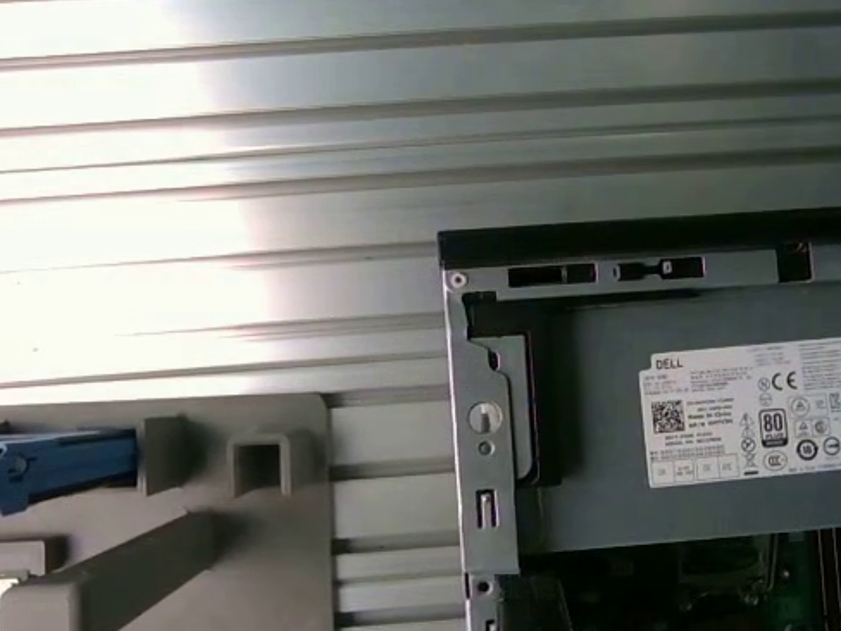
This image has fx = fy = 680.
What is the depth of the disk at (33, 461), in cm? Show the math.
Actual size: about 2.6 cm
Opposite edges: (30, 432), (39, 501)
Apparent size = sqrt((39 - 30)^2 + (501 - 432)^2) = 70 px
Depth = focal length * actual size / apparent size = 680 * 2.6 / 70 = 25.3 cm
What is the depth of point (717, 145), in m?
0.38
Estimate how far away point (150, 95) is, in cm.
37.8
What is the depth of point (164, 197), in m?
0.38
